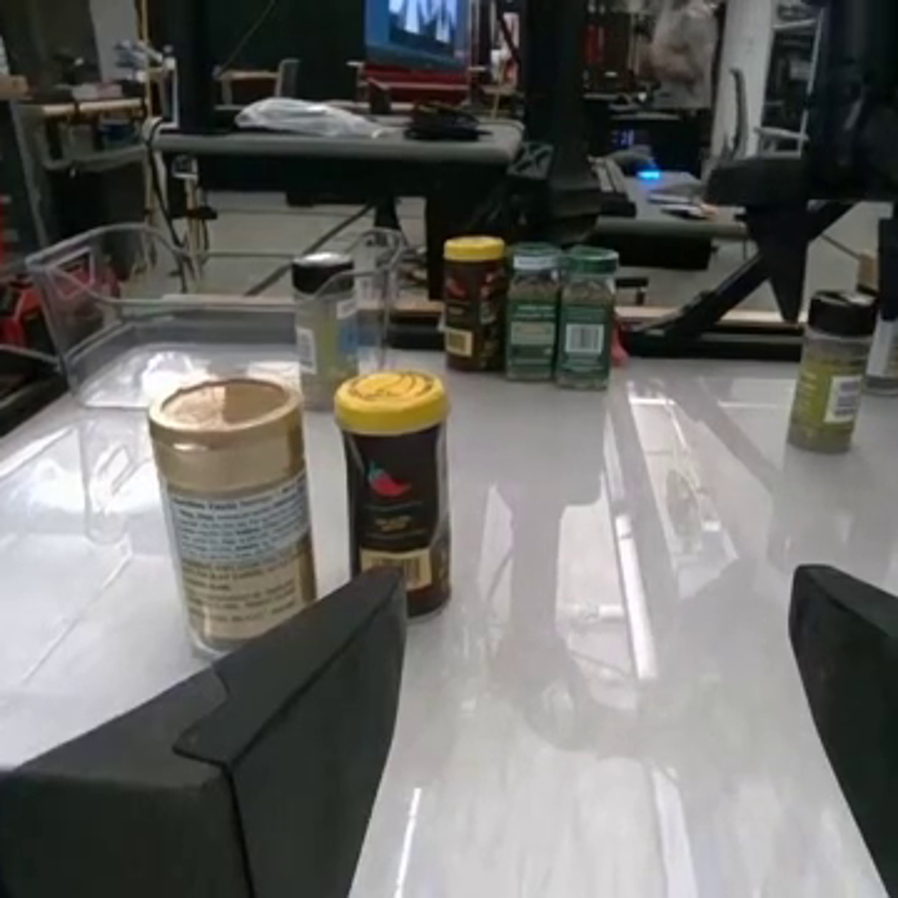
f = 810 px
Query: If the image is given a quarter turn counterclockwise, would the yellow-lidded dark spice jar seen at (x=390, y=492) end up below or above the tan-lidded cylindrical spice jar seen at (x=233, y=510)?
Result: Above
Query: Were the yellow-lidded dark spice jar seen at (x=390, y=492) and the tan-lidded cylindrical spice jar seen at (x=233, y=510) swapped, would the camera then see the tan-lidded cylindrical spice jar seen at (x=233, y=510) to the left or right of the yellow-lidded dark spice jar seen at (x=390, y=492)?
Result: Right
